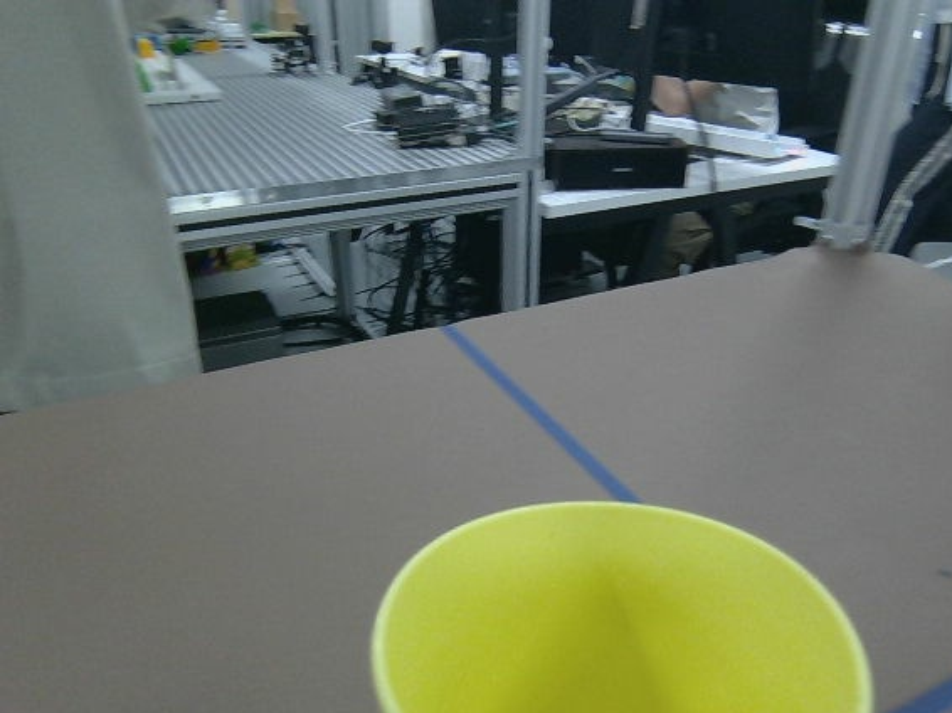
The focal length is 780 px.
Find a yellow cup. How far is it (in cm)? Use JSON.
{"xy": [525, 671], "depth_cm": 15.6}
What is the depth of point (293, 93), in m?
1.764
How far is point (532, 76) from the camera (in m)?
1.117
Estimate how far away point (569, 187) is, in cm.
130.2
